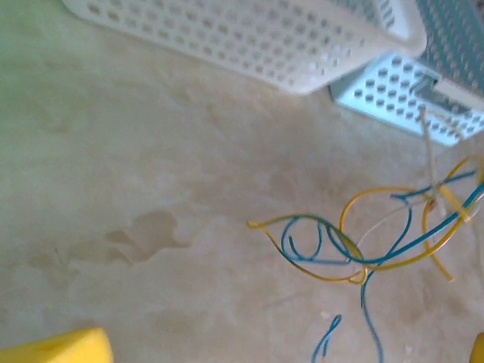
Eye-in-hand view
**Do the gripper's fingertips sit more than 600 mm away from the light blue plastic basket near (x=455, y=80), measured in a straight line? Write 1 for yes and 0 for no.**
0

**To reach the white basket near (x=297, y=41), which way would the light blue plastic basket near (x=455, y=80) need to slide across the image, right or left?**
Left.

**If the gripper moves 500 mm forward, will its fingertips overshoot the white basket near (x=297, y=41)? Write 1 for yes and 0 for no.**
1

